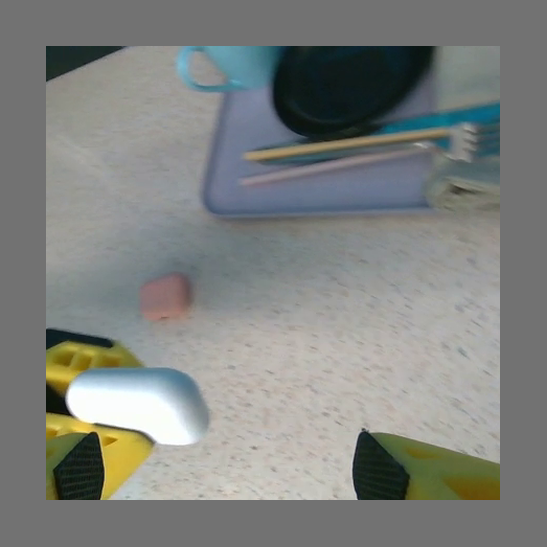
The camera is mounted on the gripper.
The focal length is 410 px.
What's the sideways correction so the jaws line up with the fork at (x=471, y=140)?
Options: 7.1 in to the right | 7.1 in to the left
7.1 in to the right
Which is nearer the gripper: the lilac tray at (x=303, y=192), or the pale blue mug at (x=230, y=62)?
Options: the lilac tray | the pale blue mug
the lilac tray
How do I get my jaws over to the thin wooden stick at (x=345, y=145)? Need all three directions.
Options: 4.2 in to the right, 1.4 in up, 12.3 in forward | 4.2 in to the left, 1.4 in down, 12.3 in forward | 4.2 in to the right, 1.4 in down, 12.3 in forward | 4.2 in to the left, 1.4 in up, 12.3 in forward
4.2 in to the right, 1.4 in up, 12.3 in forward
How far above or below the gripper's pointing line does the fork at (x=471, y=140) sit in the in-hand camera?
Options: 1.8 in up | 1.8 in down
1.8 in up
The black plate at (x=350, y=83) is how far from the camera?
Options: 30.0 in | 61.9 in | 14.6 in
14.6 in
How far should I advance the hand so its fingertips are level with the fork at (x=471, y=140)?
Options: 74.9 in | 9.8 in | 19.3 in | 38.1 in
9.8 in
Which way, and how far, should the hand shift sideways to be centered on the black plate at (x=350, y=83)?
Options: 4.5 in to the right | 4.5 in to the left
4.5 in to the right
